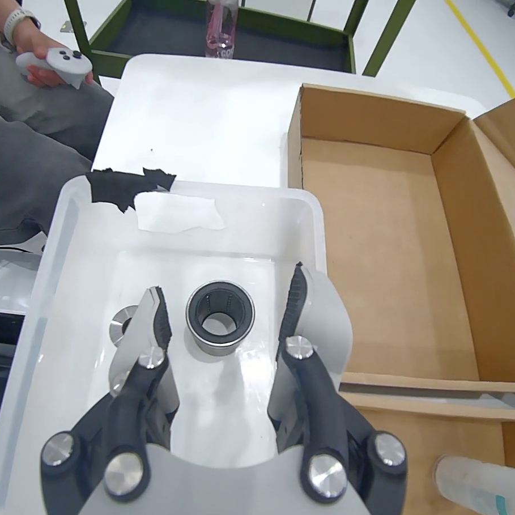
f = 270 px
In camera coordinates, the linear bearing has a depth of 19.5 cm.
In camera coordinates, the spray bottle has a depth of 16.4 cm.
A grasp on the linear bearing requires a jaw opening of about 5.0 cm.
